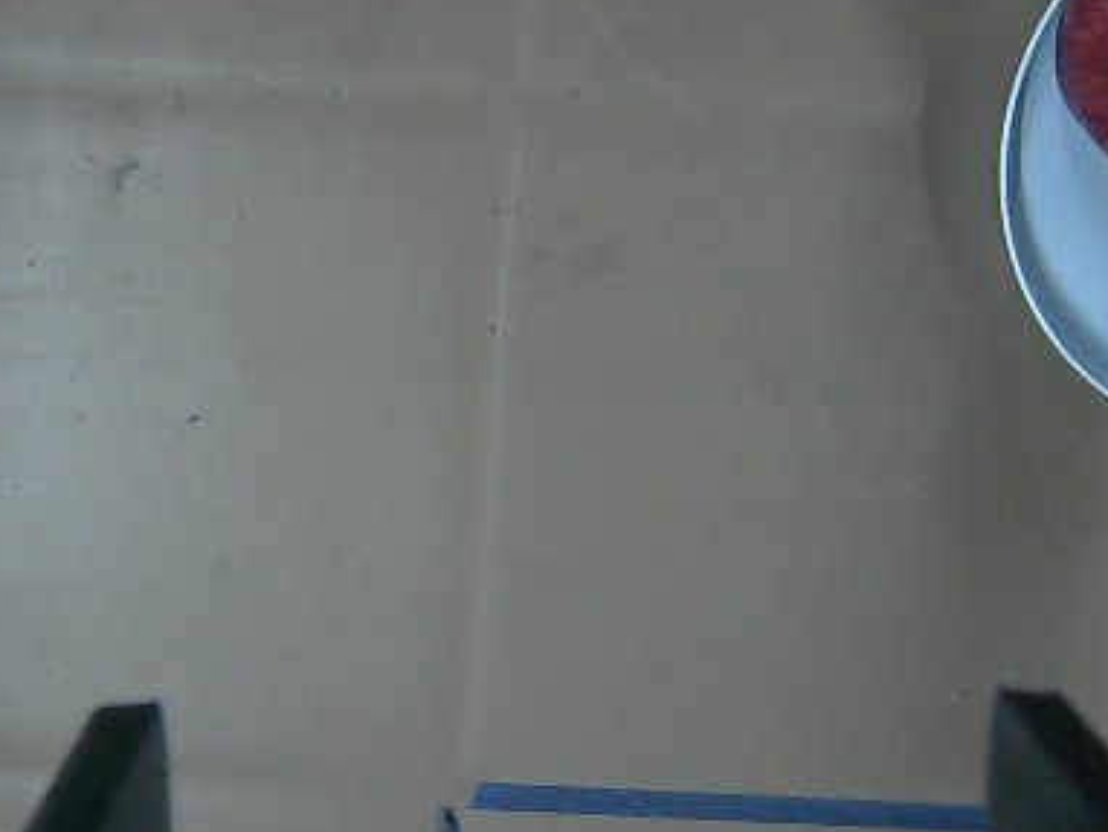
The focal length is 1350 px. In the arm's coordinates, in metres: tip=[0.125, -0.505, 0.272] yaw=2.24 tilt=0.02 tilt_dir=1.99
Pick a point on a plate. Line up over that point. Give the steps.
Plate: at (1074, 207)
Going straight down, the gripper lands at: (494, 336)
Offset right in the image ~ 0.179 m
Offset up in the image ~ 0.038 m
Image right, in the arm's axes = (cos(yaw), sin(yaw)) = (cos(2.24), sin(2.24)) = (-0.620, 0.784)
Image up, in the arm's axes = (-sin(yaw), cos(yaw)) = (-0.784, -0.620)
Move = offset right * image right + offset up * image up = 0.179 * (-0.620, 0.784) + 0.038 * (-0.784, -0.620) = (-0.141, 0.117) m
New position = tip + move = (0.125, -0.505) + (-0.141, 0.117) = (-0.016, -0.388) m
Length of the move = sqrt((-0.141)**2 + 0.117**2) = 0.183 m
Lined up to begin with (within 0.02 m)? 0.183 >= 0.02, so no
